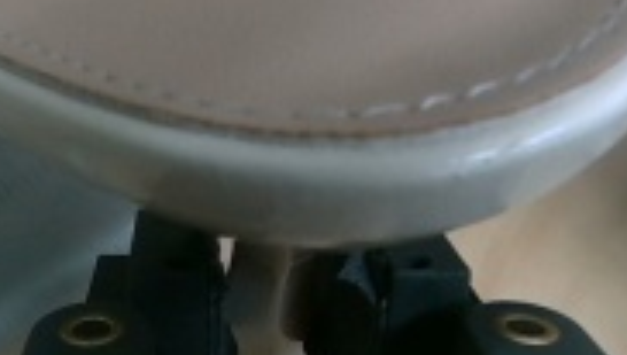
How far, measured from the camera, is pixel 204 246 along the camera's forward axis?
89mm

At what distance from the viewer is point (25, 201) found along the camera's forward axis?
149mm

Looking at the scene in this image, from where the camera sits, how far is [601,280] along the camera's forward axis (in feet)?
0.583

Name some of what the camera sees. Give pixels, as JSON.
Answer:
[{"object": "tan insole", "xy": [242, 8]}]

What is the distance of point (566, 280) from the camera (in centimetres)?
17.5

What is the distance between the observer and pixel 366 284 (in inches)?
3.61

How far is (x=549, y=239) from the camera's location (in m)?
0.179

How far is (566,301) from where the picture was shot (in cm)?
17.3
